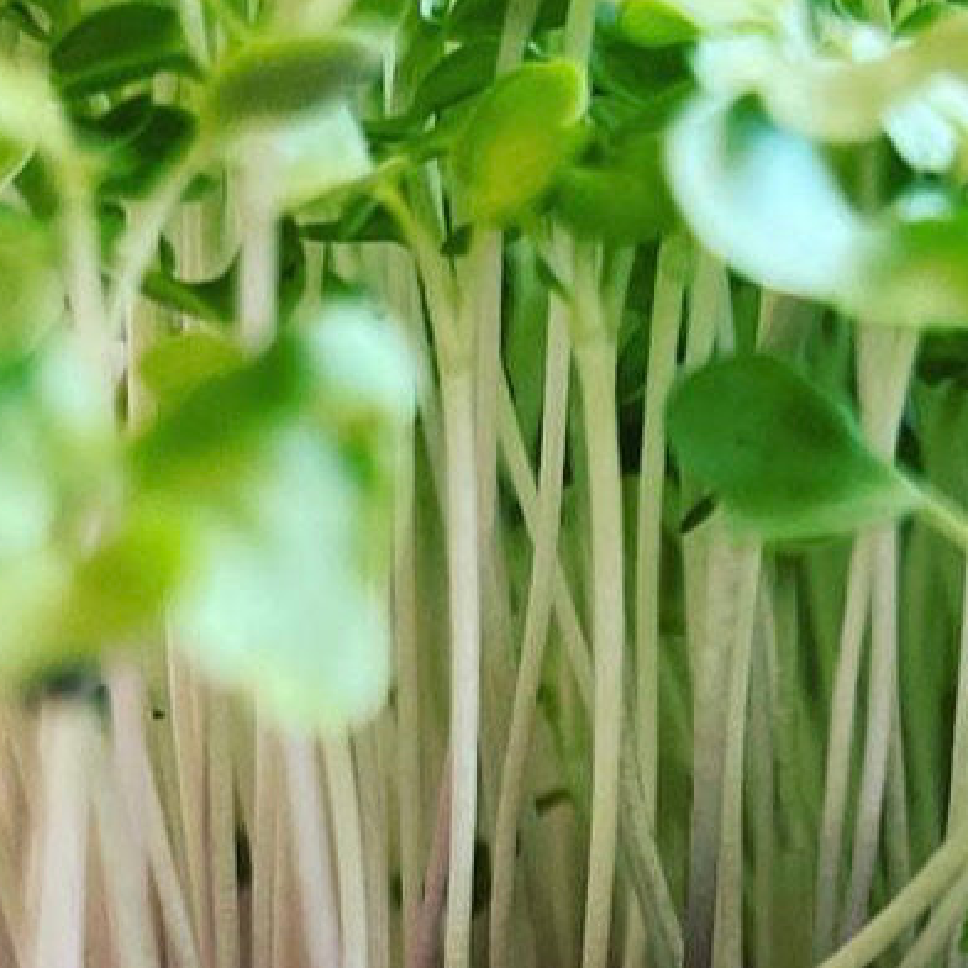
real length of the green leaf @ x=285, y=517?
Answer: 1.2 centimeters.
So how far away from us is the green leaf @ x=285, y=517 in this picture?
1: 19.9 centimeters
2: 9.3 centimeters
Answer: 2
